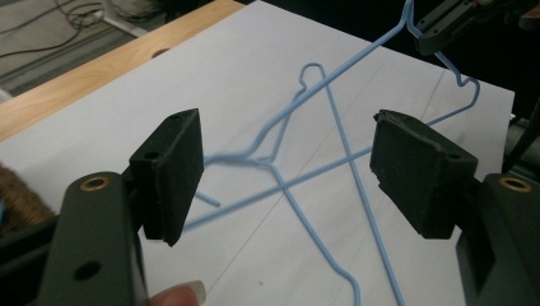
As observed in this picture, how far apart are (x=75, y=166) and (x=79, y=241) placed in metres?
0.302

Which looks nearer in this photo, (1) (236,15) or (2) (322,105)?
(2) (322,105)

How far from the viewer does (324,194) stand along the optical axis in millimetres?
302

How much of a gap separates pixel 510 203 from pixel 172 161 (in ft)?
0.284

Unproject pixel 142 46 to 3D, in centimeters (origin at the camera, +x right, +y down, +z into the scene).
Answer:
(-22.8, -19.0, 49.0)

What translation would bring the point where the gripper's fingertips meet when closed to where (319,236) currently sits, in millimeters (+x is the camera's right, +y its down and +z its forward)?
(43, 86, 163)

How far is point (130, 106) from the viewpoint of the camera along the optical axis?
1.196ft

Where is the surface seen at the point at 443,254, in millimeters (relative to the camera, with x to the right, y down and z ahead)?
(170, 99, 267)

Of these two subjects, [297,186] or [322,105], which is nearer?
[297,186]

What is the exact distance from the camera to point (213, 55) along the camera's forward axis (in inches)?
17.75

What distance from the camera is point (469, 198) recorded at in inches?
3.00

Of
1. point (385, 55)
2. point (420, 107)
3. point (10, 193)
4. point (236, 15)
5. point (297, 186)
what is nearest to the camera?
point (10, 193)

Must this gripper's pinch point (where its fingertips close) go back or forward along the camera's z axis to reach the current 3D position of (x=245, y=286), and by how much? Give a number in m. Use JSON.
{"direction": "forward", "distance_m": 0.131}

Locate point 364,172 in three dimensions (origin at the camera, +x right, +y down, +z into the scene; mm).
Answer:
(111, 23, 323)

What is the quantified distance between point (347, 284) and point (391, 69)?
1.176ft

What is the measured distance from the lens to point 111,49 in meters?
1.566

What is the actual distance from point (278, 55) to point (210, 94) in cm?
14.7

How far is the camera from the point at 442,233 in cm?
8.5

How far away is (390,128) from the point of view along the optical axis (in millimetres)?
102

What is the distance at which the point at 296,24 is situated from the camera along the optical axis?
533mm

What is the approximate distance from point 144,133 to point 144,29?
5.315ft

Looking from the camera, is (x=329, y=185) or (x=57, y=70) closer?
(x=329, y=185)

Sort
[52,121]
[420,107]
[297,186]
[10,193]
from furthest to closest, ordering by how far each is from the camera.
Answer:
[420,107]
[52,121]
[297,186]
[10,193]

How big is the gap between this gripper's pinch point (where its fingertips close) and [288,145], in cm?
23.5

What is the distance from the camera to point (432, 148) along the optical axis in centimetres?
8.1

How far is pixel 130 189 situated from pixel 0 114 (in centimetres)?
43.4

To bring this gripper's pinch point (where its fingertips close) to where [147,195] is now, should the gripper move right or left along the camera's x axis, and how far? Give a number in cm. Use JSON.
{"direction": "left", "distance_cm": 4.0}
